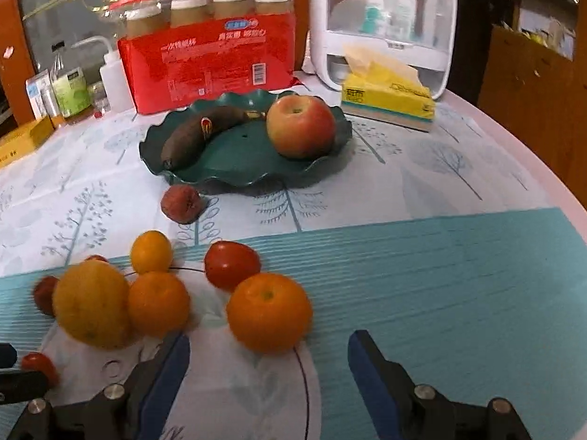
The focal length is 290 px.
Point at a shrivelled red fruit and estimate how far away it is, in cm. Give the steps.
Location: (181, 203)
Edge pixels: (169, 219), (195, 188)
Apparent size = √((195 - 169)² + (219 - 188)²) = 40 px
Real size ≈ 3.2 cm
Depth = focal length · real size / apparent size = 290 · 3.2 / 40 = 23.2 cm
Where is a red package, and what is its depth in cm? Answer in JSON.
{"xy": [211, 62], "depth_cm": 37.3}
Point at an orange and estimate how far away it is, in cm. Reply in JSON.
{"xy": [270, 313], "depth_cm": 14.2}
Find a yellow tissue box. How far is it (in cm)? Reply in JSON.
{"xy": [390, 97], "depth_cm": 32.4}
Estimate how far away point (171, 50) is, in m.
0.334
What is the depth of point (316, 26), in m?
0.370
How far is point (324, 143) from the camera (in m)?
0.255
